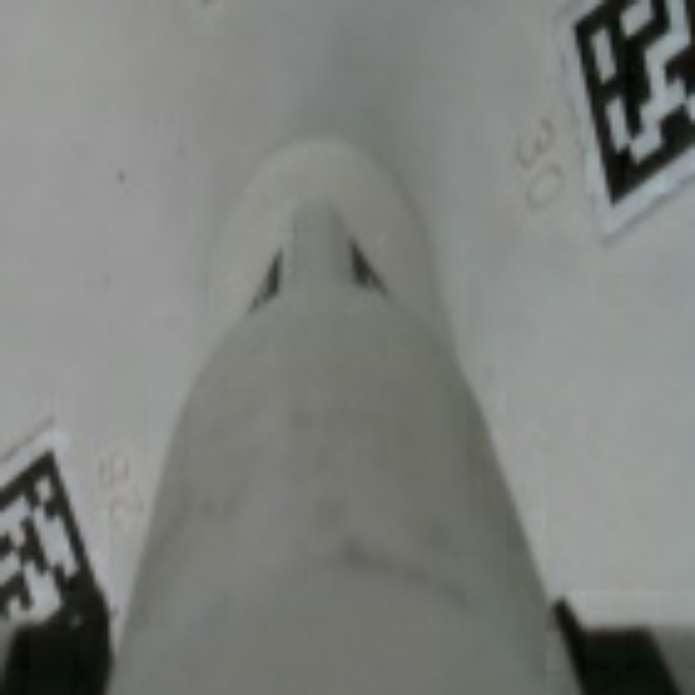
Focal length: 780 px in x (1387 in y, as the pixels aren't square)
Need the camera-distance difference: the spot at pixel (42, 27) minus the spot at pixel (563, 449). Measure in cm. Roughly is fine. Estimated -2 centimeters.
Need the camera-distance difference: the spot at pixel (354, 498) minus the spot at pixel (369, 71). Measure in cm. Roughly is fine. Estimated -8 centimeters.
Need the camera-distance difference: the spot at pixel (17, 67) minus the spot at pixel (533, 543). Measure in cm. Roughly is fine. Estimated -2 centimeters.
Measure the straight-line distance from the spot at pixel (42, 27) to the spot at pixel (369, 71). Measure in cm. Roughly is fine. Around 6 centimeters, point to point.
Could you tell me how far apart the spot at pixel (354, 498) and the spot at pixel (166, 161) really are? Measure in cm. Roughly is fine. The distance is about 9 centimeters.
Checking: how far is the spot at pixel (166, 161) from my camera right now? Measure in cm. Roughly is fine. The spot at pixel (166, 161) sits about 14 centimeters away.
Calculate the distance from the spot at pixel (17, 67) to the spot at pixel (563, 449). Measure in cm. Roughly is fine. Around 11 centimeters.
